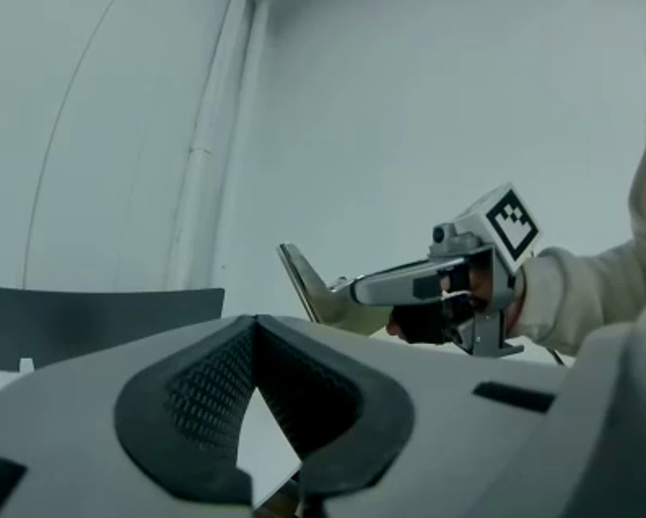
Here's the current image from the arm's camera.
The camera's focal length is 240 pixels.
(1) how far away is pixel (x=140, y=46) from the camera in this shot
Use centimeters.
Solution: 50.6cm
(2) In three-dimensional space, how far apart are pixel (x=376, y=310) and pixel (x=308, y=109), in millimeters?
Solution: 1228mm
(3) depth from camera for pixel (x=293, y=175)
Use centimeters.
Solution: 117.3cm
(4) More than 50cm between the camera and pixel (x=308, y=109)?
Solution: yep
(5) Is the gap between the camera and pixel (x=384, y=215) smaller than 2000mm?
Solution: yep
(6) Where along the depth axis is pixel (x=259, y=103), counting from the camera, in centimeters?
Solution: 116.5cm
